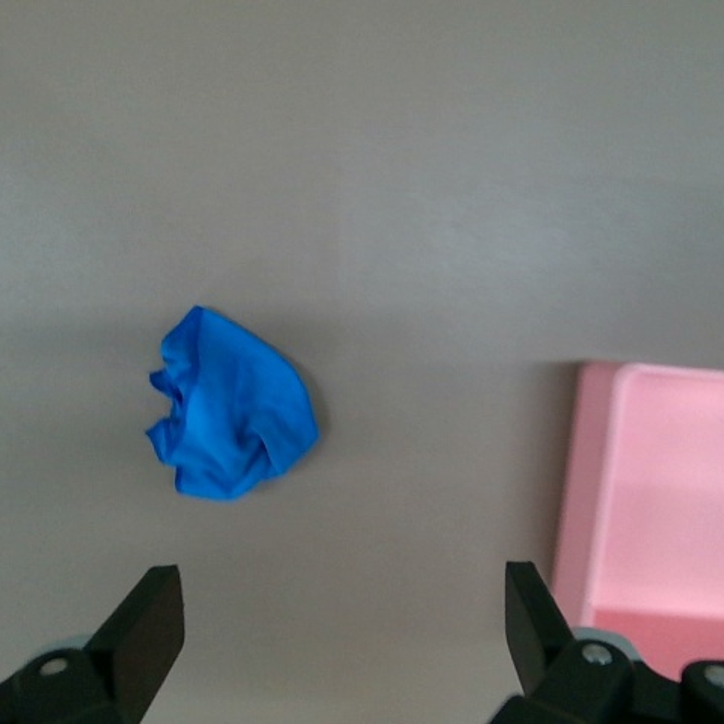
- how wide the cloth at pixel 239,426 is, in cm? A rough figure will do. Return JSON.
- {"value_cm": 14}
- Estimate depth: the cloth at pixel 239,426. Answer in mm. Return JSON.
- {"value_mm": 455}
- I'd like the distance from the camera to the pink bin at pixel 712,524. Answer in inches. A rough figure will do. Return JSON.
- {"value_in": 20}
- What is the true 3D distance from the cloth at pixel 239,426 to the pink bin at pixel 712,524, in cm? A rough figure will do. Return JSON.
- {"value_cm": 41}
